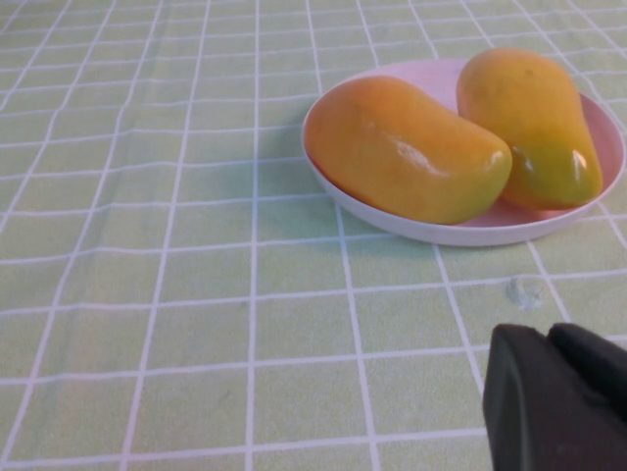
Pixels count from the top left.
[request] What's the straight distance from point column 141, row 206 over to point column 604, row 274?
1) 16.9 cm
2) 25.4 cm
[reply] 2
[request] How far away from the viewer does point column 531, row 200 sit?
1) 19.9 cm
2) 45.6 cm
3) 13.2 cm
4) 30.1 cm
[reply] 4
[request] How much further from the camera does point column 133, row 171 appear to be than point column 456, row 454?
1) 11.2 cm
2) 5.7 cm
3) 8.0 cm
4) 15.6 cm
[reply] 4
